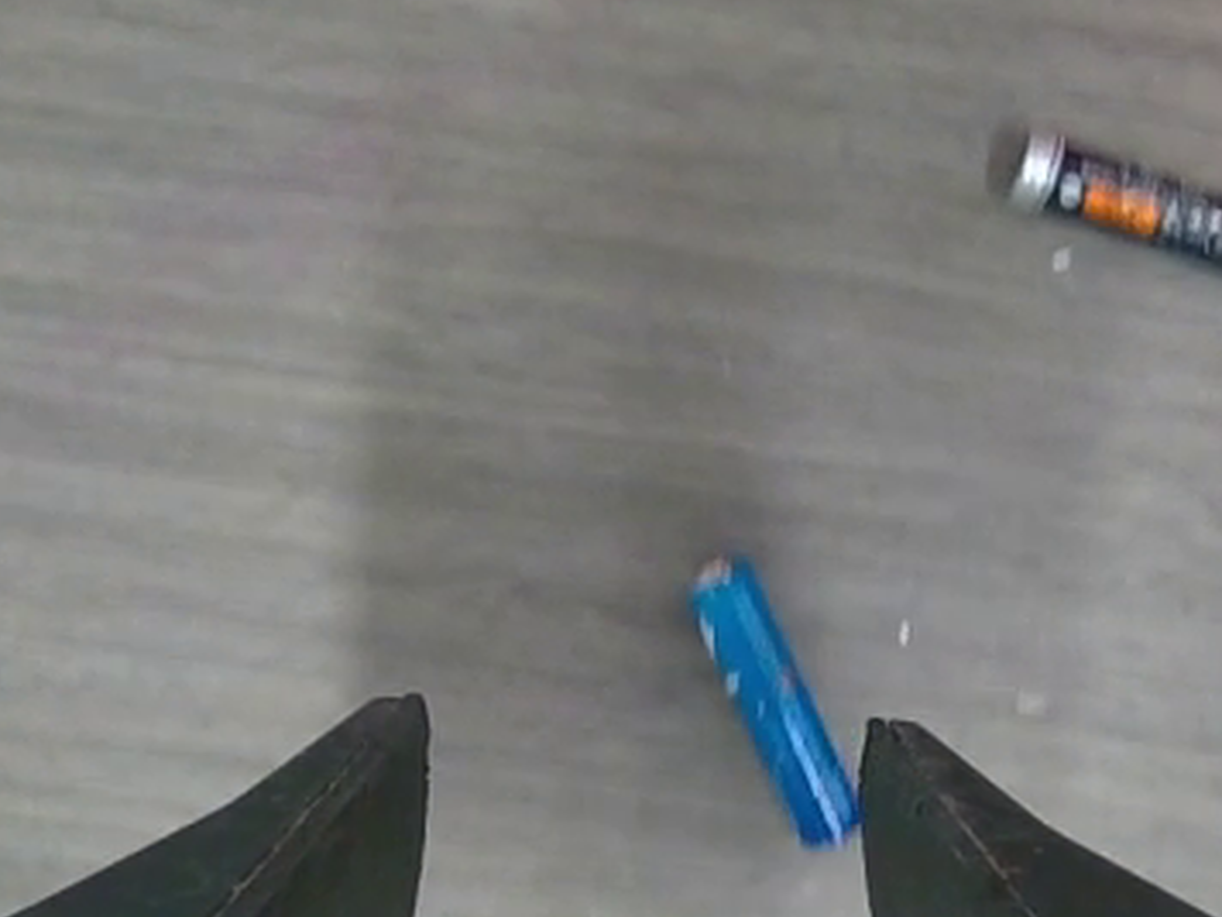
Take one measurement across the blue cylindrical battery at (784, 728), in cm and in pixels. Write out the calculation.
Physical span ≈ 4.4 cm
Edge pixels: (710, 563), (839, 848)
Span in the image = √((839 - 710)² + (848 - 563)²) = 313 px
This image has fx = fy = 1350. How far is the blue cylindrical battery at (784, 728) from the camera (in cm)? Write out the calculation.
Distance = focal length · physical span / span in the image = 1350 · 4.4 / 313 = 19.0 cm
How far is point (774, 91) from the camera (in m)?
0.188
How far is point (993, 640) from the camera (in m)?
0.196
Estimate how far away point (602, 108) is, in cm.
18.8
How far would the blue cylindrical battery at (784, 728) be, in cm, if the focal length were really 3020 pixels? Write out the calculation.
Distance = focal length · physical span / span in the image = 3020 · 4.4 / 313 = 42.5 cm
